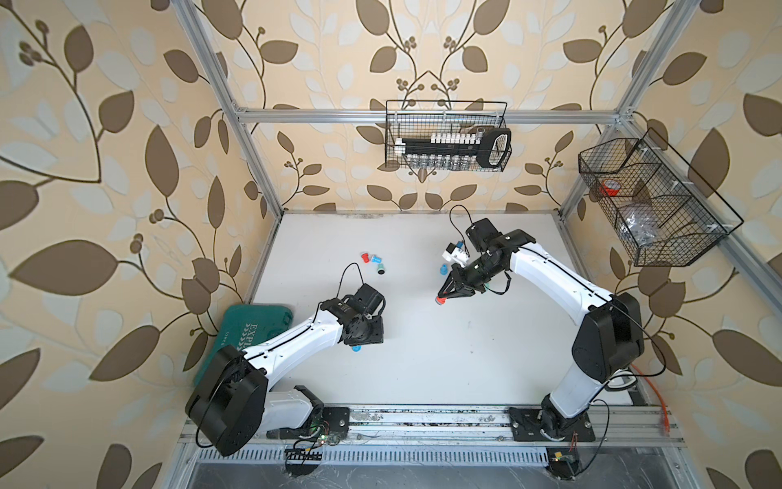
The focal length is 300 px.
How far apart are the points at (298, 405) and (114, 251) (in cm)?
45.7
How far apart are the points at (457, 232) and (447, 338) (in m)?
0.333
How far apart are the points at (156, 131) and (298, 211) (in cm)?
60.9
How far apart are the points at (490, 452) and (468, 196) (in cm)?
84.8
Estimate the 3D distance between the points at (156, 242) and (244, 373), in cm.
41.9
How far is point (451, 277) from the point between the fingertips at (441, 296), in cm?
6.9
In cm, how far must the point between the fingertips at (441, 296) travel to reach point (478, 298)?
9.6
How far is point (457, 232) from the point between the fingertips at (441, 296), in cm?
17.8
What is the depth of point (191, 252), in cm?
77.6
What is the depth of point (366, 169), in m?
1.102
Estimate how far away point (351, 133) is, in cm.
99.3
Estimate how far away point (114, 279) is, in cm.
56.9
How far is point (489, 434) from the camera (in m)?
0.745
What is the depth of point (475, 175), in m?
1.128
